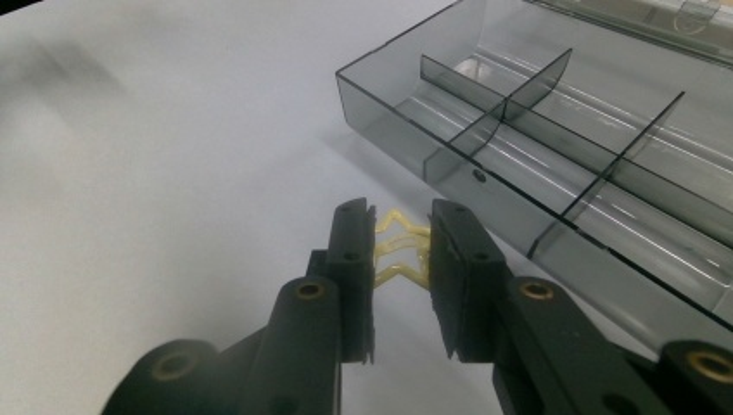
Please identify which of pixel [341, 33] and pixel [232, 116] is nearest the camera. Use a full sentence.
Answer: Of the two, pixel [341, 33] and pixel [232, 116], the one nearest the camera is pixel [232, 116].
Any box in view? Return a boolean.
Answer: True
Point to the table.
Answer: [158, 173]
